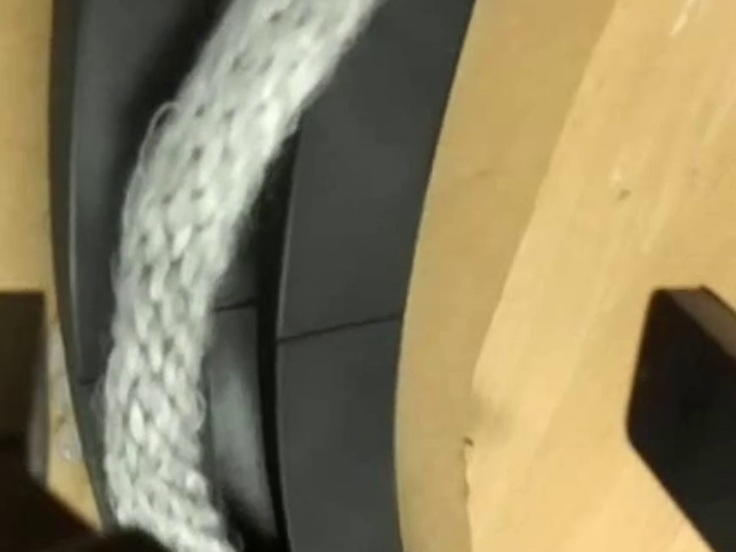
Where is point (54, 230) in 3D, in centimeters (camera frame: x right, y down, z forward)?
(-5.3, -0.8, 20.9)

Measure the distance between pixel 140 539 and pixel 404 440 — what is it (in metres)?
0.200

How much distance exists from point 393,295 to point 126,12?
0.082 meters

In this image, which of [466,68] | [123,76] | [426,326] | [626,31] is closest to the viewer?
[123,76]

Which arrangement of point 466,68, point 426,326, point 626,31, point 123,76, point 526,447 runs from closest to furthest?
point 123,76
point 466,68
point 426,326
point 626,31
point 526,447

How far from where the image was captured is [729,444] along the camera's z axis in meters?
0.151

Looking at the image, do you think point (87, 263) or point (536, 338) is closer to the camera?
point (87, 263)

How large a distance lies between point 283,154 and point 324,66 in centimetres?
2.3

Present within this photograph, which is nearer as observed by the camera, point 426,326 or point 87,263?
point 87,263

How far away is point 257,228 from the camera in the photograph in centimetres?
22.0

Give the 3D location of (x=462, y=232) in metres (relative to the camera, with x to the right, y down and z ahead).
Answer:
(0.018, -0.009, 0.262)

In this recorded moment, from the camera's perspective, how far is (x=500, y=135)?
0.250 meters

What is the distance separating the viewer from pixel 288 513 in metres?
0.268

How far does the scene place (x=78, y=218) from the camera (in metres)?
0.198

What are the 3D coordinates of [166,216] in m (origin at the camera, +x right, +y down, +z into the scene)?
(-0.031, -0.009, 0.194)

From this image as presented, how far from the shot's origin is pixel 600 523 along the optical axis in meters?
0.463

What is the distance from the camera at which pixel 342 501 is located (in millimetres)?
274

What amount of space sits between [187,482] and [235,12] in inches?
3.59

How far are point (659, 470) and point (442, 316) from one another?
10.8 centimetres

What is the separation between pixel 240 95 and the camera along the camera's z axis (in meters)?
0.185

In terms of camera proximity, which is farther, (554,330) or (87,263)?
(554,330)

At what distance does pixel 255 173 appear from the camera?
0.643 feet

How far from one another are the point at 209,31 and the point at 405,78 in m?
0.036
